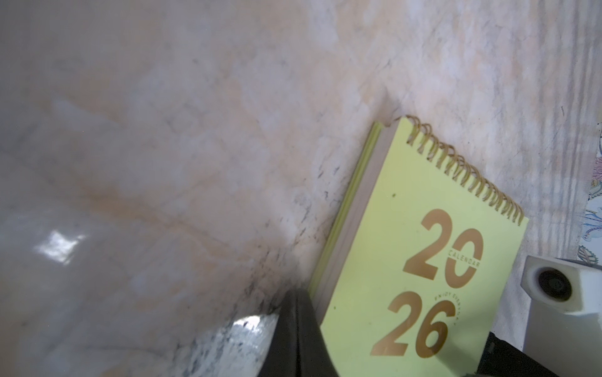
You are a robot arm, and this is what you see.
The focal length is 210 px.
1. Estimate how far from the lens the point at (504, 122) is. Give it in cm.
16.9
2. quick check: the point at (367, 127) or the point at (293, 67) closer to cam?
point at (293, 67)
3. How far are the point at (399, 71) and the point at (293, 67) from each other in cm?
5.7
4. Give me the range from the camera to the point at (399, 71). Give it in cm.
10.0
